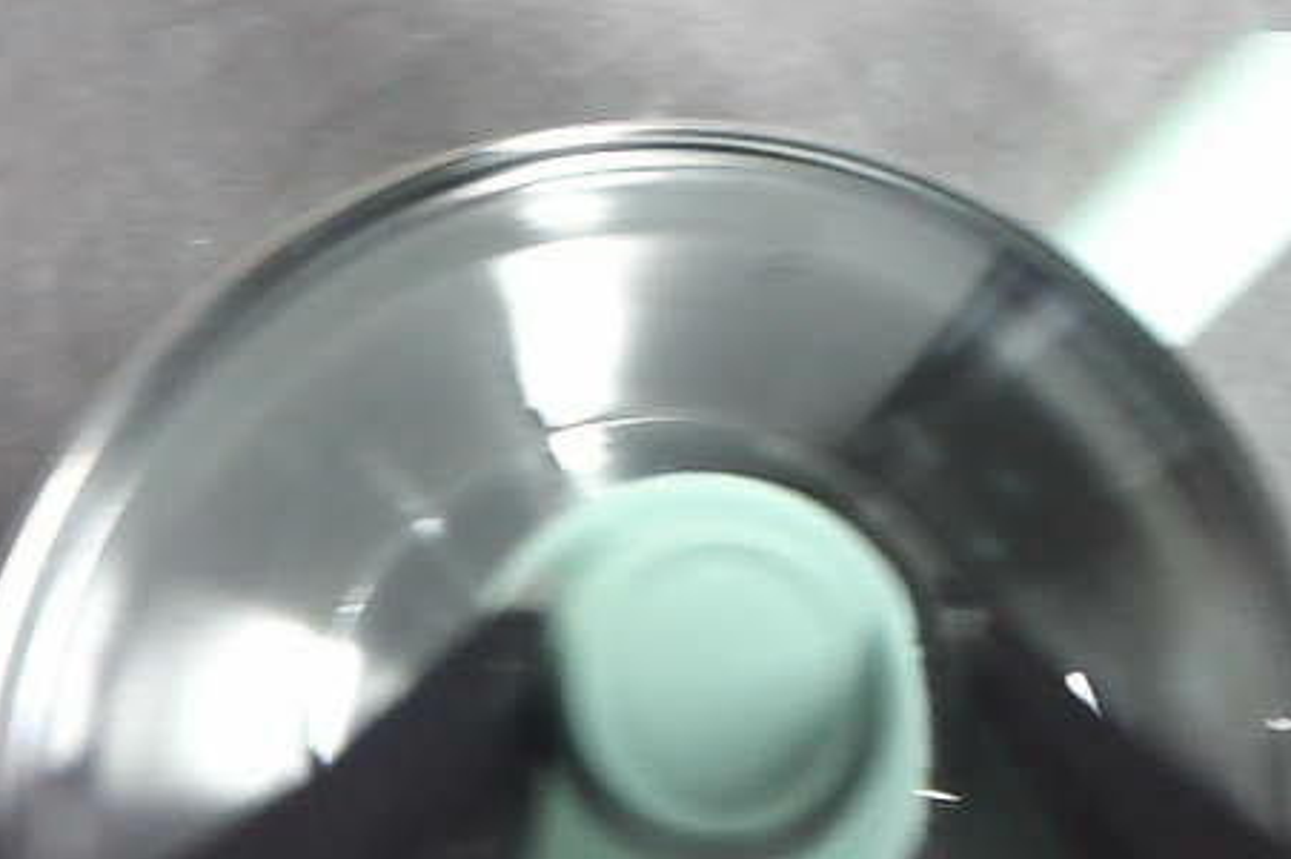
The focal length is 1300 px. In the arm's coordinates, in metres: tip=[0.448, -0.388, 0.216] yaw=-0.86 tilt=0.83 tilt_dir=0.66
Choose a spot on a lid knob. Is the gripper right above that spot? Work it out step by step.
Lid knob: at (728, 691)
Going straight down, the gripper lands at: (753, 622)
Gap right in the image ≈ -0.003 m
Gap up in the image ≈ -0.008 m
Image right, in the arm's axes = (cos(yaw), sin(yaw)) = (cos(-0.86), sin(-0.86)) = (0.652, -0.758)
Image up, in the arm's axes = (-sin(yaw), cos(yaw)) = (0.758, 0.652)
Move = gap right × image right + gap up × image up = -0.003 × (0.652, -0.758) + (-0.008) × (0.758, 0.652) = (-0.008, -0.003) m
New position = tip + move = (0.448, -0.388) + (-0.008, -0.003) = (0.440, -0.391) m
Distance to move = √((-0.008)² + (-0.003)²) = 0.009 m
Lined up (within 0.02 m)? 0.009 < 0.02, so yes
